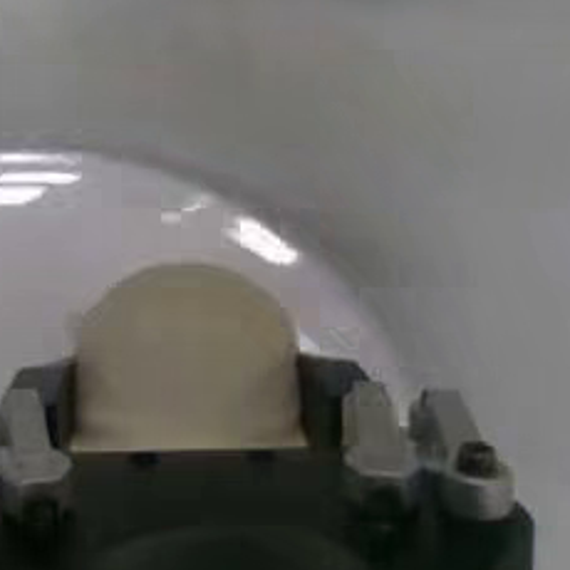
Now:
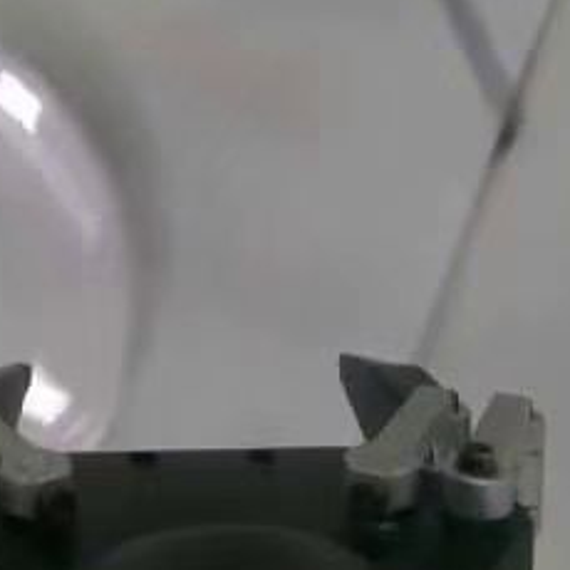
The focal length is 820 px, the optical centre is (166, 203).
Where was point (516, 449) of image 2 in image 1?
moved
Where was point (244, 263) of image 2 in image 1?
out of view
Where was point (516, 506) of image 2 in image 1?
on the gripper
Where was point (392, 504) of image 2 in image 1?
on the gripper
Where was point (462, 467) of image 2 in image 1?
on the gripper
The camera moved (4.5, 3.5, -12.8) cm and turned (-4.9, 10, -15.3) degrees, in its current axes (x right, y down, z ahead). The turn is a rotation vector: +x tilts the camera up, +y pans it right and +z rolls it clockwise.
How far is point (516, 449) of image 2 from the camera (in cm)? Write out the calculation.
In image 1: it moved, so can't triangulate
Depth ≈ 15.9 cm
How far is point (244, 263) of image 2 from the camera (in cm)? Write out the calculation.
In image 1: out of view, so can't triangulate
Depth ≈ 49.7 cm
